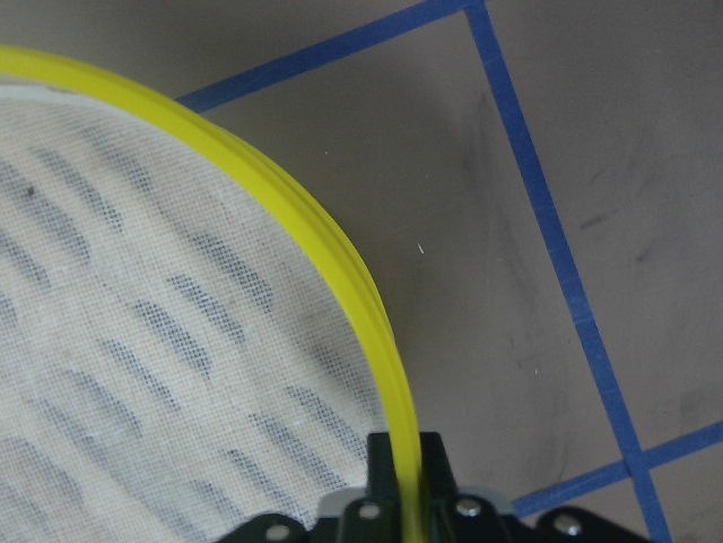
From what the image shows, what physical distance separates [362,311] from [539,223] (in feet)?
0.487

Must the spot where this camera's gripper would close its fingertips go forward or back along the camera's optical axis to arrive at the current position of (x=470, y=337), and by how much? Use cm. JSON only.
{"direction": "forward", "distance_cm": 9.1}

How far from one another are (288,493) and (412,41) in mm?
198

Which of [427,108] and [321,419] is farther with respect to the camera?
[427,108]

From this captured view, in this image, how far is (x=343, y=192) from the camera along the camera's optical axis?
0.246 metres

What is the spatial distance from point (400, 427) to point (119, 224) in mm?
99

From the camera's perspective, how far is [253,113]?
243 mm

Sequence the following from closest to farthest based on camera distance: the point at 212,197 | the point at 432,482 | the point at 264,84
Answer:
1. the point at 432,482
2. the point at 212,197
3. the point at 264,84

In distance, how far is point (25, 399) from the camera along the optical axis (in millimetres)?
157

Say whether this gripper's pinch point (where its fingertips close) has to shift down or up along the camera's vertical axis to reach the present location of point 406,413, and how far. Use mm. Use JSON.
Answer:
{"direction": "up", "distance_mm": 24}

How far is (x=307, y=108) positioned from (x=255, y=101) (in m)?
0.024

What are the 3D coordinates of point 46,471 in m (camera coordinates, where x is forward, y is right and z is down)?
(0.159, -0.099, 0.062)

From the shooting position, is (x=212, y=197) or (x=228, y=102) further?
(x=228, y=102)

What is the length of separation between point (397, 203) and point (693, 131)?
0.473ft

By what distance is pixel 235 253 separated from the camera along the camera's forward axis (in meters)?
0.154

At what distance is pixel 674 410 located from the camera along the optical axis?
0.255 m

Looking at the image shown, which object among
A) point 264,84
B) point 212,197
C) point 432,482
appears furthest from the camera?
point 264,84

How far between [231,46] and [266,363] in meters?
0.157

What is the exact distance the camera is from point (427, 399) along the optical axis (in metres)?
0.253

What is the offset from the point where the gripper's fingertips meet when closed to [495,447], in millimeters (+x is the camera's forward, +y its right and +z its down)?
(95, 51, 27)

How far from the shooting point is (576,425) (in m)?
0.254

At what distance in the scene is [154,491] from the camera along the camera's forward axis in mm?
161

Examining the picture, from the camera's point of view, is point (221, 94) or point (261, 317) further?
point (221, 94)

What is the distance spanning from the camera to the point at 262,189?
12.2cm

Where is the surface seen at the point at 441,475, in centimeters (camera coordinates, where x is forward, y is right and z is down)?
(13.0, 1.8, 5.2)

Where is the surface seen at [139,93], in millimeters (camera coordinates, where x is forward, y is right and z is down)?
(120, -53, -40)

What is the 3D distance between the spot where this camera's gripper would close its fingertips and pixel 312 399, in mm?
34
